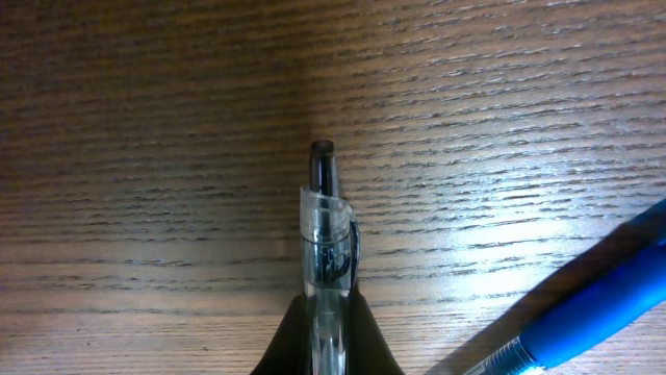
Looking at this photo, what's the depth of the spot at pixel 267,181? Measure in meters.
0.082 m

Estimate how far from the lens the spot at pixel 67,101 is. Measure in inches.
3.0 in

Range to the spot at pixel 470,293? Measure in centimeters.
9.5 cm

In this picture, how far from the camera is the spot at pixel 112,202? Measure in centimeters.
8.7 cm

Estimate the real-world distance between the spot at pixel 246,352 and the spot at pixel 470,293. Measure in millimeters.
75 mm

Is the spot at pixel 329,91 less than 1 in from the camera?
nope

